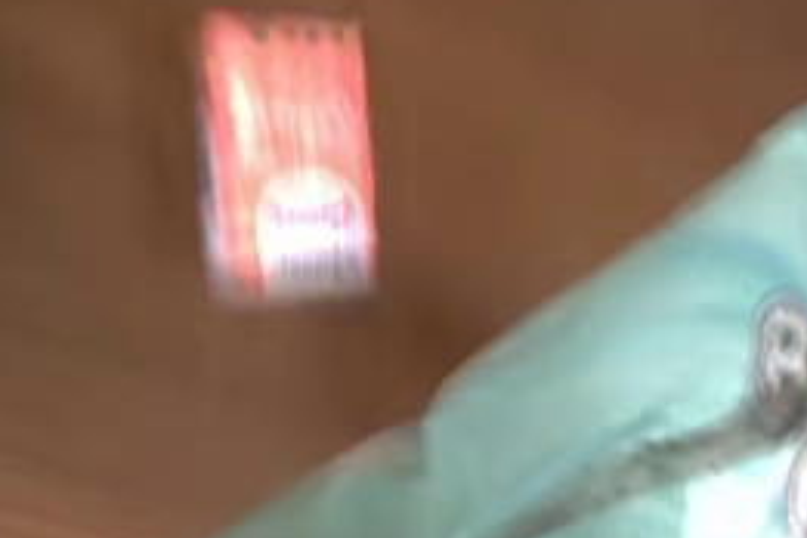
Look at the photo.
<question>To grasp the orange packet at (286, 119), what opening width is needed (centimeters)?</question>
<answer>That'd be about 5.5cm.</answer>
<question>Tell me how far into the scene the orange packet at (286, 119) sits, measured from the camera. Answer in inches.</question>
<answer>12.6in from the camera.</answer>
